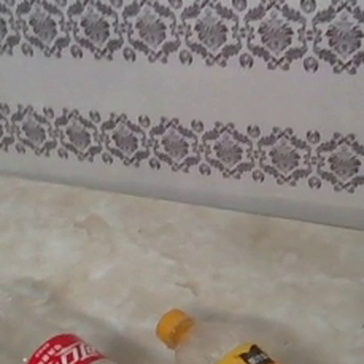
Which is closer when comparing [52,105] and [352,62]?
[352,62]

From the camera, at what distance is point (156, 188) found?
720 millimetres

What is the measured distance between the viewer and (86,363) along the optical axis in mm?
482

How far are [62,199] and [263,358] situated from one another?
36.6 centimetres

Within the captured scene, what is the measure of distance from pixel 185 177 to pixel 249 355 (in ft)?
0.90

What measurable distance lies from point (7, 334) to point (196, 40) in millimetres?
323

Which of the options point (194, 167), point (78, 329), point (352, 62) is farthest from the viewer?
point (194, 167)

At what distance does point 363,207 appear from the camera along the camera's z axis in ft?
2.04

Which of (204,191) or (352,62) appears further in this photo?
(204,191)

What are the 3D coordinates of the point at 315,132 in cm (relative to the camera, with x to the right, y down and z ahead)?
(12.7, -4.7, 59.1)

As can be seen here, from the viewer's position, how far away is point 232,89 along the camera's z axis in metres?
0.60

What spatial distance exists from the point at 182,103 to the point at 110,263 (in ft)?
0.58

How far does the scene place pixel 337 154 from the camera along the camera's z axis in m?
0.60

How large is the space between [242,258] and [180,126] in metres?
0.15

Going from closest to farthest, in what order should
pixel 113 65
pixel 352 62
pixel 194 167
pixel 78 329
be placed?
pixel 352 62 < pixel 78 329 < pixel 113 65 < pixel 194 167

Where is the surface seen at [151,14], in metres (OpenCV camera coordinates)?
(-0.027, -0.152, 0.581)

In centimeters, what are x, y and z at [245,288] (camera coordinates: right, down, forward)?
(6.1, 10.1, 59.1)

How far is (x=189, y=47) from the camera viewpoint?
23.06 inches

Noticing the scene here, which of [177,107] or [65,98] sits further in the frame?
[65,98]

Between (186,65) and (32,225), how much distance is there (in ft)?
0.86

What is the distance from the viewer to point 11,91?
712 mm

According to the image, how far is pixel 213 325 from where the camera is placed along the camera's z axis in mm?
524

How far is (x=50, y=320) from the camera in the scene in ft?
1.97
